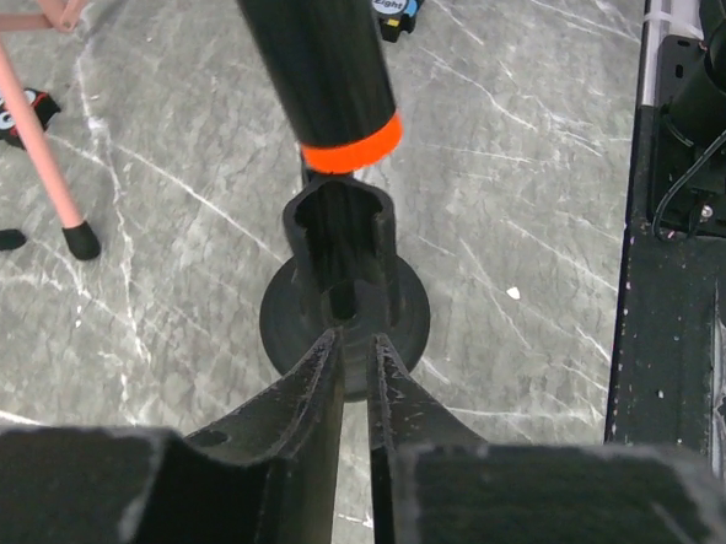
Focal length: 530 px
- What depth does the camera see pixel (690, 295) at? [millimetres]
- 367 mm
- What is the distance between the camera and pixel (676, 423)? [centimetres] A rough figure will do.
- 33 cm
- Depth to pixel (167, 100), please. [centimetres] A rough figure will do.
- 46 cm
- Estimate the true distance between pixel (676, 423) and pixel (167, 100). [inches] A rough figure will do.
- 18 in
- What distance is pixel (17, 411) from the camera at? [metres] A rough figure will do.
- 0.35 m
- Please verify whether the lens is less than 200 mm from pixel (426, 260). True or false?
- false
